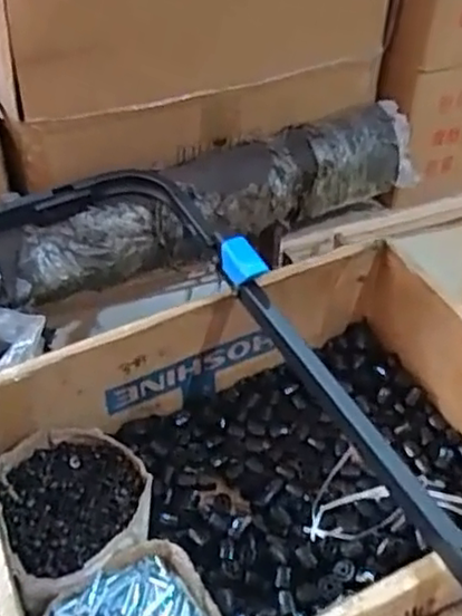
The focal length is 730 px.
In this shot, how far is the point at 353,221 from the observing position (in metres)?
1.19

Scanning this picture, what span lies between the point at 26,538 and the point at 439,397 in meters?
0.48

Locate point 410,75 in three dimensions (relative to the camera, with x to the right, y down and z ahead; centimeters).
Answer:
(26.1, -34.0, 104.5)

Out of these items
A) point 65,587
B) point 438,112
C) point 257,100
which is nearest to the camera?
point 65,587

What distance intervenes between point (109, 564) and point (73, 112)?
20.01 inches

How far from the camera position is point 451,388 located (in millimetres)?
852

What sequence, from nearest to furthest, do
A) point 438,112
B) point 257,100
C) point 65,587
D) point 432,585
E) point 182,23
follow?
point 432,585 → point 65,587 → point 182,23 → point 257,100 → point 438,112

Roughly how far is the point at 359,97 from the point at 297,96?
0.11 metres

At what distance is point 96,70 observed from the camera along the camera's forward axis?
84.7cm

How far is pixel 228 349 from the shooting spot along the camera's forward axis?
0.88m

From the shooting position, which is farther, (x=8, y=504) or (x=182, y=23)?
(x=182, y=23)

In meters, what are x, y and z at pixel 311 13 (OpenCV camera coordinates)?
(0.111, -0.400, 0.956)

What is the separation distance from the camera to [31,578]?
0.70 m

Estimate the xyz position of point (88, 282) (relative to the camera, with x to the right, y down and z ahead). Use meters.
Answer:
(-0.179, -0.033, 0.913)

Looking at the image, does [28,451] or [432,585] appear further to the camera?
[28,451]

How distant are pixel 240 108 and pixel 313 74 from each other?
0.11 meters

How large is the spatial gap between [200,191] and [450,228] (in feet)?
1.99

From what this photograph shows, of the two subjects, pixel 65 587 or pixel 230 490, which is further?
pixel 230 490

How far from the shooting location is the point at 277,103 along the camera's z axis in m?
0.99

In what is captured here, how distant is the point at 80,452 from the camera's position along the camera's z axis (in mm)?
798

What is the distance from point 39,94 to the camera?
2.753ft

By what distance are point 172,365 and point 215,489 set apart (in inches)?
5.57

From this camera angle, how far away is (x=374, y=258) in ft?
2.90
